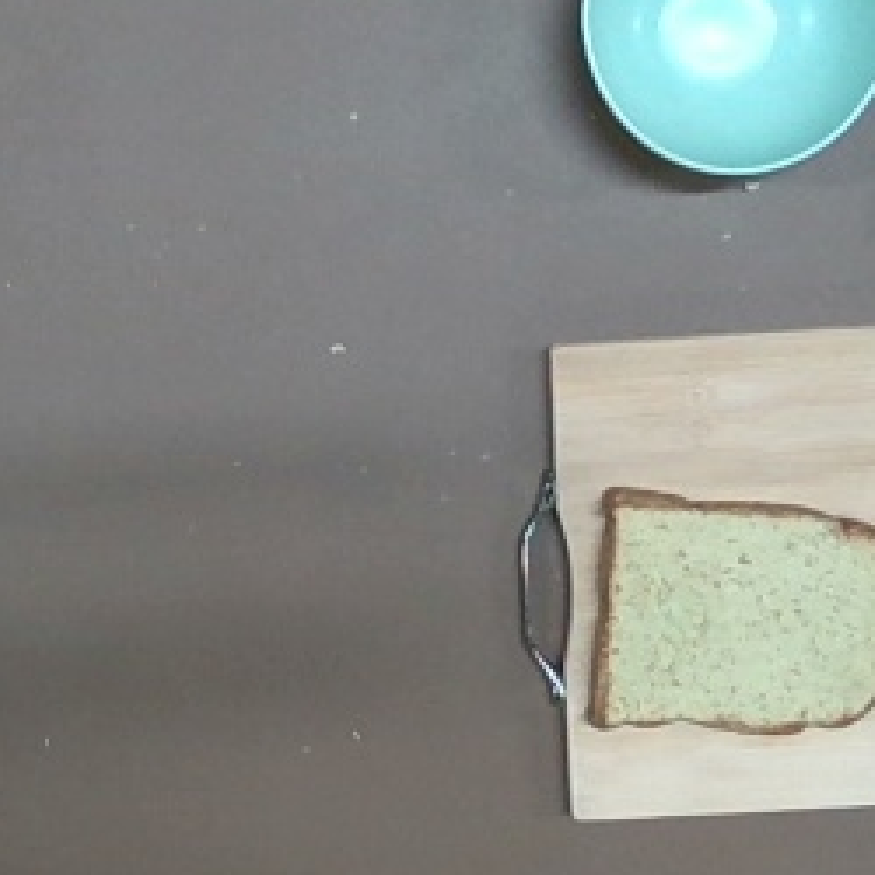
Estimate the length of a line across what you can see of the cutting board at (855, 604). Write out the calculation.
Actual size ~ 23.3 cm
Edges: (841, 329), (865, 801)
Size in the image = sqrt((865 - 841)**2 + (801 - 329)**2) = 473 px
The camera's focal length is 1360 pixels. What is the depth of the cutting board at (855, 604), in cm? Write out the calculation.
Depth = focal length * actual size / size in the image = 1360 * 23.3 / 473 = 67.0 cm
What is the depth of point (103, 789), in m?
0.685
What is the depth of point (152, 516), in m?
0.661
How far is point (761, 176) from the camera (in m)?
0.631
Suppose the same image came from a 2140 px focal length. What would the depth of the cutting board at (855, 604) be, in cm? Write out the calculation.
Depth = focal length * actual size / size in the image = 2140 * 23.3 / 473 = 105.4 cm
